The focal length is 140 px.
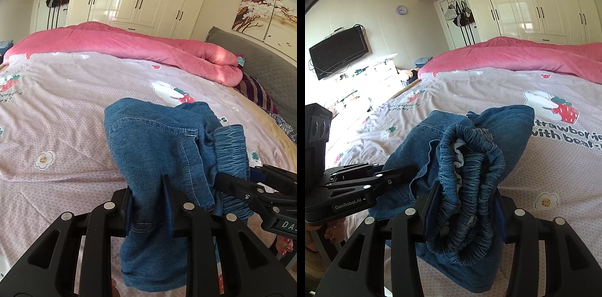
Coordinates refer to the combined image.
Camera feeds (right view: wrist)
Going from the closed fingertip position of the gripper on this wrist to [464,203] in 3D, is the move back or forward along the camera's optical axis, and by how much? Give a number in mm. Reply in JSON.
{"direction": "back", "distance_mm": 34}

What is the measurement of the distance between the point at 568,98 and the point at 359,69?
183.0 centimetres

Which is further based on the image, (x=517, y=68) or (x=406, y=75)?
(x=406, y=75)

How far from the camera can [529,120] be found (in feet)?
0.466

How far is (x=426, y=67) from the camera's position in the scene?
2.847ft

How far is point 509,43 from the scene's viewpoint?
1.010 m

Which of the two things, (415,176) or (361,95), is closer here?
(415,176)

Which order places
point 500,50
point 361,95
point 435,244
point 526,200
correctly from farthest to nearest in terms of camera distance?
point 361,95
point 500,50
point 526,200
point 435,244

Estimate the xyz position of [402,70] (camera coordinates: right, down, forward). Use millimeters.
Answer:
(-715, -1063, 1627)

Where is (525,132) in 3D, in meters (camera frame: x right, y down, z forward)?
(0.077, -0.017, 0.136)

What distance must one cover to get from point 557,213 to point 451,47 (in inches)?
147.33

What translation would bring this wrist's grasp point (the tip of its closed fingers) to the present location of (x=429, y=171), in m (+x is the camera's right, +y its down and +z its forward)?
(-0.035, -0.016, 0.008)

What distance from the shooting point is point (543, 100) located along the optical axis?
0.290m

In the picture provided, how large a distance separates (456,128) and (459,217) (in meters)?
0.065

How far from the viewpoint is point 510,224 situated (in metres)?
0.065

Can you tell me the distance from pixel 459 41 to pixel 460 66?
2897mm

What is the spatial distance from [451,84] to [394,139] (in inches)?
13.50

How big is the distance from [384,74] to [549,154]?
5.816ft

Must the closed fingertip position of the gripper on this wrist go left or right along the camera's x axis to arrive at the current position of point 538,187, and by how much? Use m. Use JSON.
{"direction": "right", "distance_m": 0.103}

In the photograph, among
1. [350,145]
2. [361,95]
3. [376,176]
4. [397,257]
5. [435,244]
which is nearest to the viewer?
[397,257]

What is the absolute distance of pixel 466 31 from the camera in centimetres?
237.1

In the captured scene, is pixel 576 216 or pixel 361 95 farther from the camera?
pixel 361 95

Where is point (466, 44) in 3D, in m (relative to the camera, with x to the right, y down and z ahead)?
(0.249, -2.462, 2.648)

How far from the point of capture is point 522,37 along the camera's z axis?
160.3 centimetres

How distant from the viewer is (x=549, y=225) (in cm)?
5.9

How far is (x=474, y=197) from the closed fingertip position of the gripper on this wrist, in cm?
3.6

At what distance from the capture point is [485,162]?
103 mm
